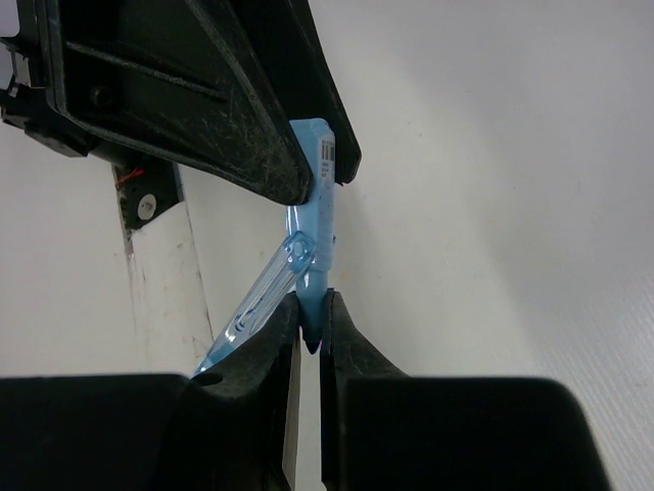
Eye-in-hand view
distance camera the spot at [635, 342]
(1) 0.22 metres (2) 0.15 metres (3) 0.34 metres (4) 0.51 metres
1
How far away from the viewer does the spot at [389, 25] sit?
(1) 0.16 metres (2) 0.35 metres
2
Camera-to-spot at [106, 198] range?
(1) 0.33 metres (2) 0.51 metres
2
Which one's nearer, the spot at [382, 380] or the spot at [498, 92]?
(1) the spot at [382, 380] (2) the spot at [498, 92]
1
